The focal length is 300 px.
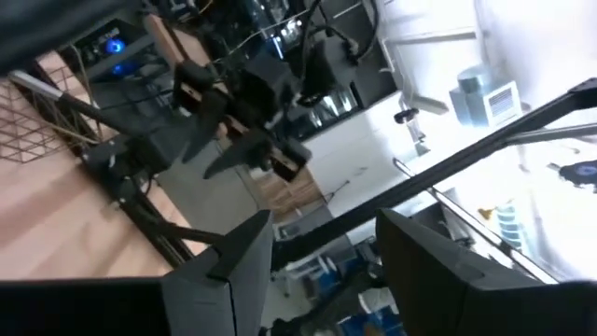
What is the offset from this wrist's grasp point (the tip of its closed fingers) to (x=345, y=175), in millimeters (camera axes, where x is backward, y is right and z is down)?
(-5012, 754, 66)

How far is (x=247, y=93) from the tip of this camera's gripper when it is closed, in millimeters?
264

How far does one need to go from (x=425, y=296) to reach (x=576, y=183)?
113.45 inches

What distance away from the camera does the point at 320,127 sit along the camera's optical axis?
5076mm

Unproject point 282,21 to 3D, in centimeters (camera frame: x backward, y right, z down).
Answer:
(-433.8, -26.3, -216.2)

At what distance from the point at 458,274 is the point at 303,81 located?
1.090 feet

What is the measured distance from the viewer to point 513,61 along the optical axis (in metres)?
2.529

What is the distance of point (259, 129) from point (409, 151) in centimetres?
505.1

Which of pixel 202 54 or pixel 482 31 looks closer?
pixel 202 54

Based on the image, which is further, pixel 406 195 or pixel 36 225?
pixel 406 195

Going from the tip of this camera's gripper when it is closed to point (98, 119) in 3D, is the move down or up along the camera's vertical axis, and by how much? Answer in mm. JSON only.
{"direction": "up", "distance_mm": 103}

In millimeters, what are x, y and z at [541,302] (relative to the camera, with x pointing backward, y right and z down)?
(-43, 34, 19)

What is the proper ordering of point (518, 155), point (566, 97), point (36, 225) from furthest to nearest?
point (518, 155) → point (566, 97) → point (36, 225)

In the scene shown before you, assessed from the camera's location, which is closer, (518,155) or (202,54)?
(202,54)

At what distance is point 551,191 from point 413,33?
2370mm

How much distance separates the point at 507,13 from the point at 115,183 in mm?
2968

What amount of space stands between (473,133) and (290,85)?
125.59 inches

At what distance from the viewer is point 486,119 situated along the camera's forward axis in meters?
2.680

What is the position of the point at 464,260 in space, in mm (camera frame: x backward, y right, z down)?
(-67, 37, 20)

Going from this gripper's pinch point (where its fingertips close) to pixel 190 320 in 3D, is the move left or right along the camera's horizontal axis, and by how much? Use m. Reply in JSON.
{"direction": "left", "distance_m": 0.026}

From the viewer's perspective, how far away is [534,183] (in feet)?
9.777

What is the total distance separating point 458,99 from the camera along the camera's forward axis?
9.612 ft

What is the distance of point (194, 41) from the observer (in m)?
2.300

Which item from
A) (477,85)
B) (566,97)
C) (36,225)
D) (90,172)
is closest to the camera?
(36,225)

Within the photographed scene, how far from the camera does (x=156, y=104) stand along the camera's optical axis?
2861 millimetres

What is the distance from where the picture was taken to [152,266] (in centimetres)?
63.6

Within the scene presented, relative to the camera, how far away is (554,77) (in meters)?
2.243
